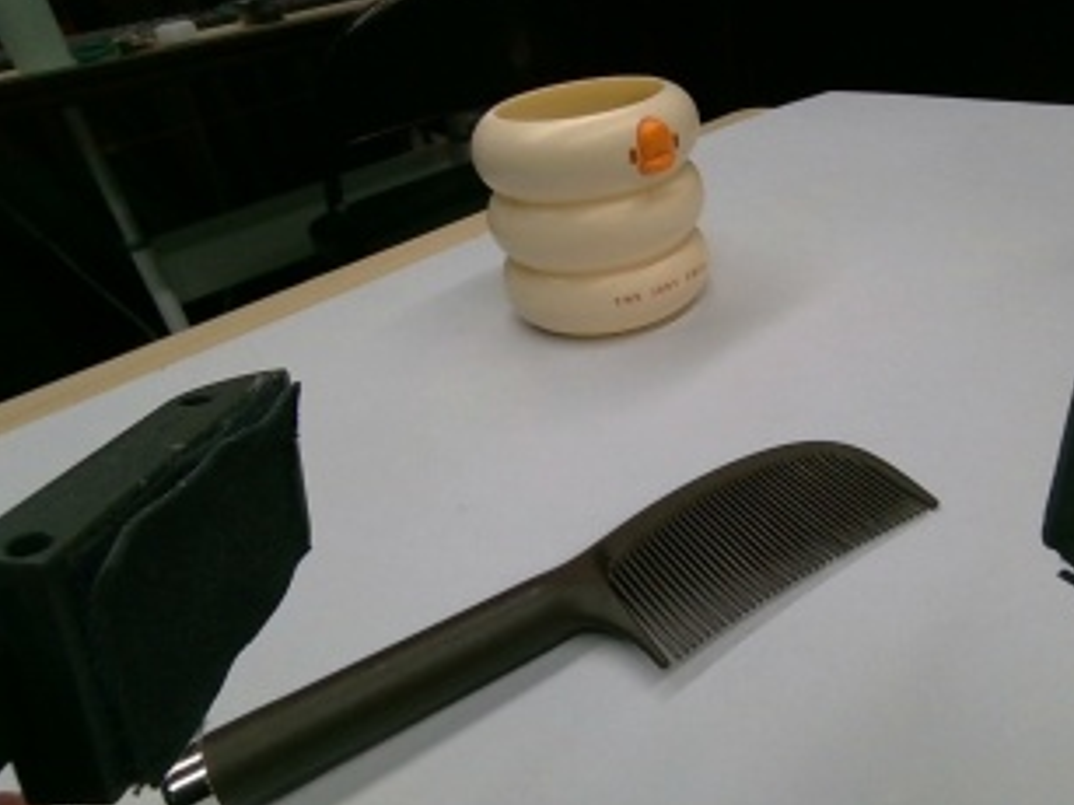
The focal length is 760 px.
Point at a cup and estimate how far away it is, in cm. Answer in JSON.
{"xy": [582, 141], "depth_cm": 30.4}
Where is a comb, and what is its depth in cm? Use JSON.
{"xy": [764, 519], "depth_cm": 23.1}
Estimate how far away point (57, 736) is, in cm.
6.0
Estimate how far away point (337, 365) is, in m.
0.367
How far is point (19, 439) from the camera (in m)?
0.346
